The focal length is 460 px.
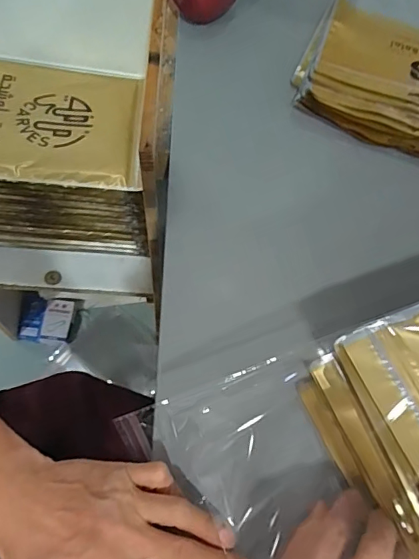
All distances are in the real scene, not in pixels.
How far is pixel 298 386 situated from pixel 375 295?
0.119 metres

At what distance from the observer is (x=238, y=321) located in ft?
1.347

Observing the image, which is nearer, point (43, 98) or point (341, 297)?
point (341, 297)

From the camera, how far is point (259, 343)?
1.326 feet

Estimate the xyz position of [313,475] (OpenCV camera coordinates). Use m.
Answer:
(0.079, 0.150, 0.360)

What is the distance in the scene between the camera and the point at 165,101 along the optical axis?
517 millimetres

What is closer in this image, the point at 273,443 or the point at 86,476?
the point at 86,476

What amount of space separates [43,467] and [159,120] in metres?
0.353

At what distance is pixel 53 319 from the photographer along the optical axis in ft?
3.504

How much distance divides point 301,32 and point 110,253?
1.562ft

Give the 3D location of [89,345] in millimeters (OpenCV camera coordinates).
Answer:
(-278, 151, 1088)

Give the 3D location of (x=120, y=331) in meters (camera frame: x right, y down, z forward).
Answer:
(-0.211, 0.123, 1.108)

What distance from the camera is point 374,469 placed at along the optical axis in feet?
1.146

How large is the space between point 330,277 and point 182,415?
184 mm

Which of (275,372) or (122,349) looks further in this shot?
(122,349)

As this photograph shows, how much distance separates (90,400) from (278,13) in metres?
0.532

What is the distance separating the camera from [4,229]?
757mm

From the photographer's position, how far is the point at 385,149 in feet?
1.601

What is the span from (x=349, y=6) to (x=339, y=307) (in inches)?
15.77

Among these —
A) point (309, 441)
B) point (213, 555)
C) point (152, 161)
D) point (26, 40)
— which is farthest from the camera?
point (26, 40)

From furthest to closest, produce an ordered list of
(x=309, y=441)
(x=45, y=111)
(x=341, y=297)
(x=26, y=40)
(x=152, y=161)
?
1. (x=26, y=40)
2. (x=45, y=111)
3. (x=152, y=161)
4. (x=341, y=297)
5. (x=309, y=441)

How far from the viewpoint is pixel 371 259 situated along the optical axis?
1.462ft

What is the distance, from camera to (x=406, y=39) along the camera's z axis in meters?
0.560
